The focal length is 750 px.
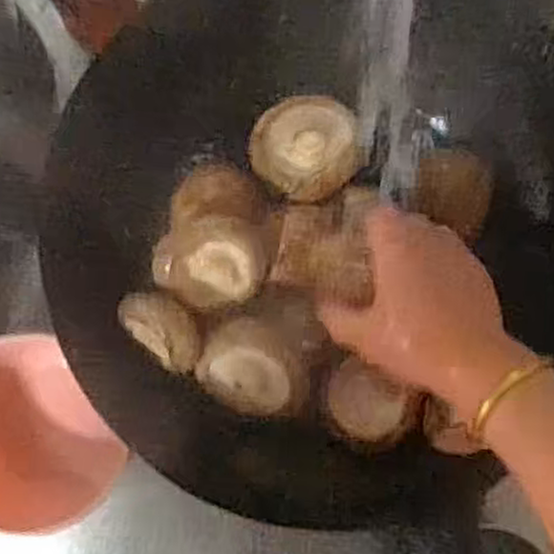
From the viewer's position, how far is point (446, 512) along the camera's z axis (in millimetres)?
440

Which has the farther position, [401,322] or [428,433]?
[428,433]

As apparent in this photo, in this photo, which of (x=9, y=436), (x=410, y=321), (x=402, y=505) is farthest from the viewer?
(x=9, y=436)

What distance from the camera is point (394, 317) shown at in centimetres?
39.6

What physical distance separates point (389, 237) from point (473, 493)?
0.159m

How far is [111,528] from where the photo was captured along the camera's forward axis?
527mm

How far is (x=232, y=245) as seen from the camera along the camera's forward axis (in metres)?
0.460

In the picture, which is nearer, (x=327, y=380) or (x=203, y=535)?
(x=327, y=380)

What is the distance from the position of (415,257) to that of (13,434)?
29.6 cm

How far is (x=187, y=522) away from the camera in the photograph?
20.98 inches

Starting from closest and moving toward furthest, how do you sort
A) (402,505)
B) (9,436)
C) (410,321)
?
(410,321)
(402,505)
(9,436)

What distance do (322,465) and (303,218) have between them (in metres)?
0.158

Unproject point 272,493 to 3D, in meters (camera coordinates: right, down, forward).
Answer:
(-0.003, 0.139, 0.477)

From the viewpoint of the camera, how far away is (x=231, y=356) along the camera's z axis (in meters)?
0.465

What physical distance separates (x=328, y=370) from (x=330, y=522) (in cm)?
9.6

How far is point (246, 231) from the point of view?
0.455 m

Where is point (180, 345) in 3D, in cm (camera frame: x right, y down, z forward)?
(-5.8, 4.1, 45.0)

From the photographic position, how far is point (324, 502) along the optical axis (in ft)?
1.545

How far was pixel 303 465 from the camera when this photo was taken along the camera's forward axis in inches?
18.80

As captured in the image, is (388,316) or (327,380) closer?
(388,316)

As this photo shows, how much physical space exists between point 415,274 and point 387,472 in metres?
0.137

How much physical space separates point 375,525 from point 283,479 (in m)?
0.065

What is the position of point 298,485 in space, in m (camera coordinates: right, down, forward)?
(0.014, 0.133, 0.476)
